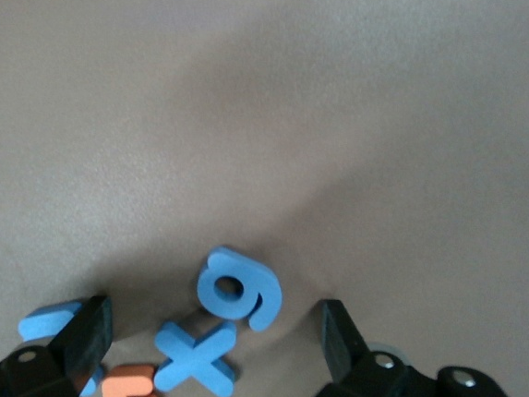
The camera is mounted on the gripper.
For the small blue X-shaped letter located at (194,357), what's the left/right correction for the gripper?
Answer:
My estimate is 0.3 inches left.
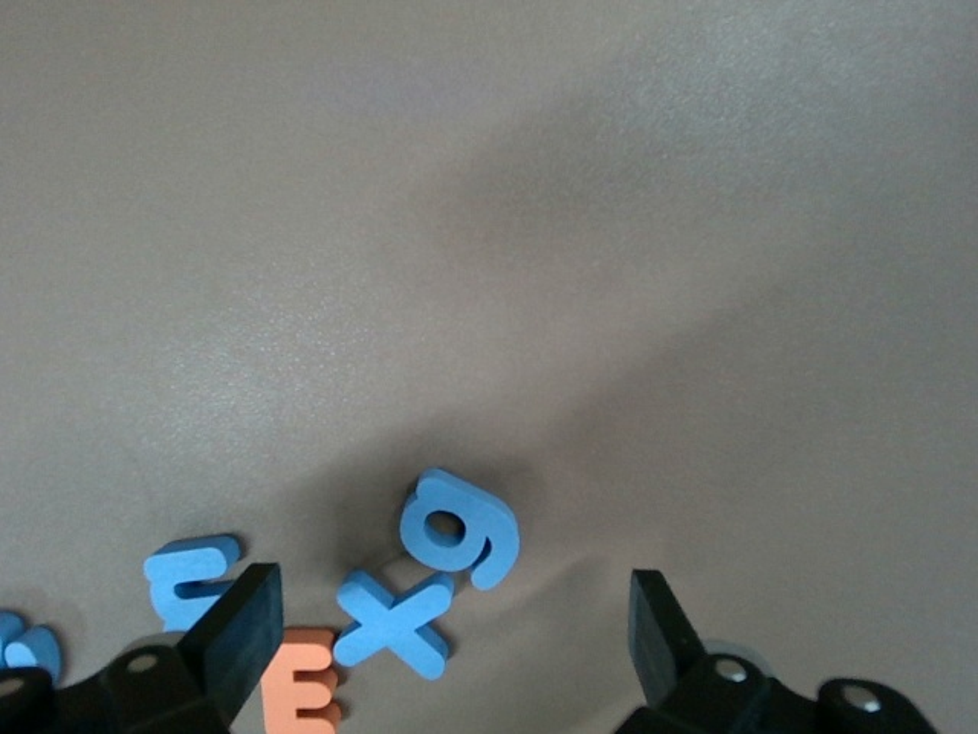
For the orange letter located at (300,679), what's the left/right correction for the gripper?
Answer:
My estimate is 1.8 inches left.
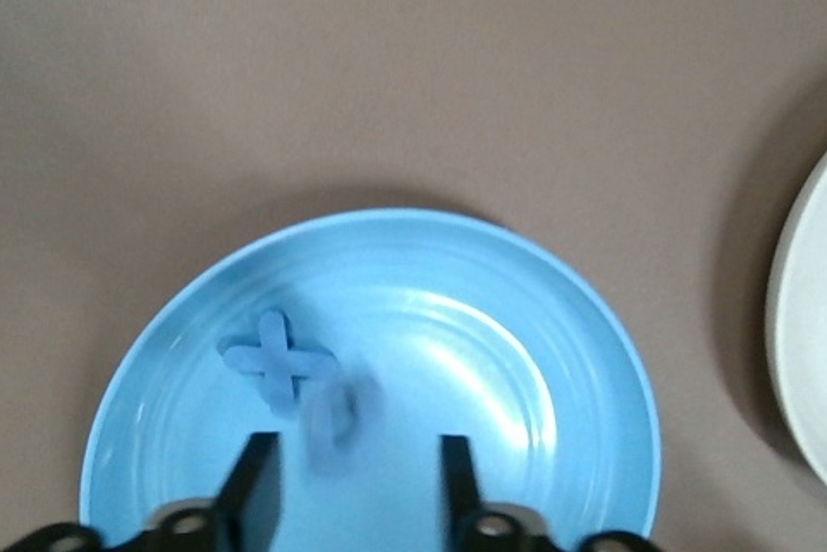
For the blue plate located at (461,331), what's the left/right correction for the gripper?
Answer:
My estimate is 1.3 inches right.
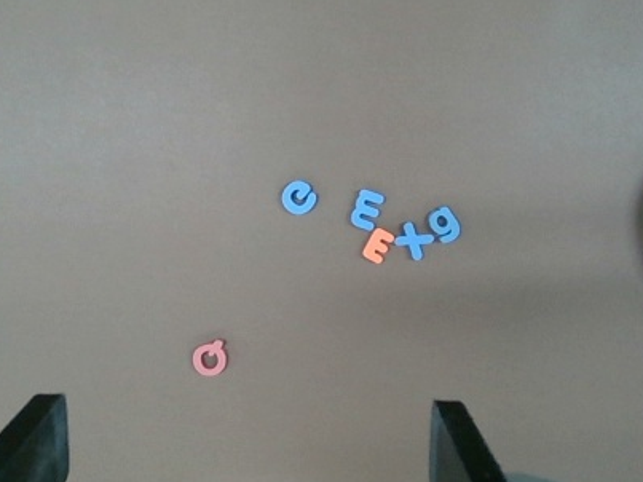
For the blue letter located at (364,213), what's the left/right correction for the gripper?
Answer:
My estimate is 3.3 inches right.
